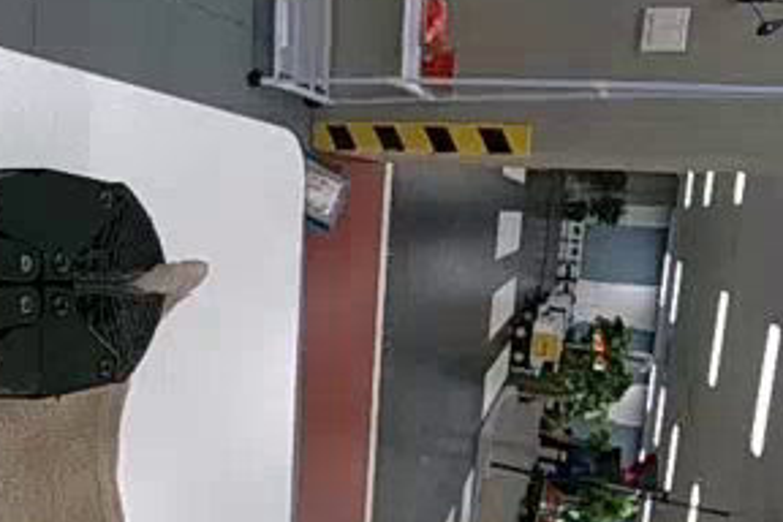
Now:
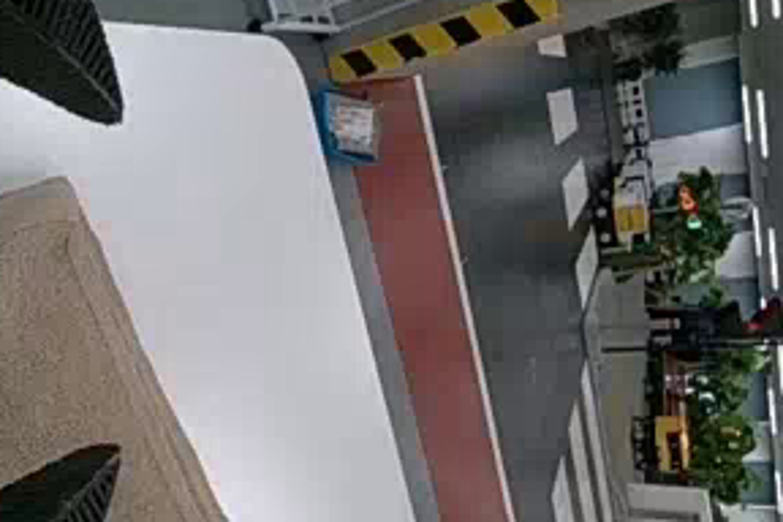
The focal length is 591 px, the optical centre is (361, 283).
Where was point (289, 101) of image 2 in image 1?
[288, 191]
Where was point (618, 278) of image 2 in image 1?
[521, 398]
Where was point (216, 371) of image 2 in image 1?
[157, 424]
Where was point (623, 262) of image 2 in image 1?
[529, 385]
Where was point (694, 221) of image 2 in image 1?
[600, 364]
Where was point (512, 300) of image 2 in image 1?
[420, 394]
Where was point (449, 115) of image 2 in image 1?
[408, 207]
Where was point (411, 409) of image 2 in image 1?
[297, 478]
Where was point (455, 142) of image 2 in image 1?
[407, 234]
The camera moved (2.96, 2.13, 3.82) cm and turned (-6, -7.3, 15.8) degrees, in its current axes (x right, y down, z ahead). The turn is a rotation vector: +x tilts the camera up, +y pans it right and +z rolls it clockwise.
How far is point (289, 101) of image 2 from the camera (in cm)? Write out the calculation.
In image 1: (288, 191)
Lens distortion: small
Without the rotation = (288, 191) rotated by (6, 7.3, -15.8) degrees = (331, 142)
Disparity in x = 331 − 289 = 42 px
Pixels from centre = 331 − 361 = -30 px
Depth = (focal length × move right − pixels from centre × move ahead) / disparity = (591 × 2.96 − (-30) × 3.82) / 42 = (1749.36 − (-114.6)) / 42 = 1863.96 / 42 = 44.4 cm
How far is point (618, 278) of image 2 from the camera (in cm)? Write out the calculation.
In image 1: (521, 398)
Lens distortion: small
Without the rotation = (521, 398) rotated by (6, 7.3, -15.8) degrees = (620, 279)
Disparity in x = 620 − 618 = 2 px, too small to triangulate
Depth ≈ 857.1 cm
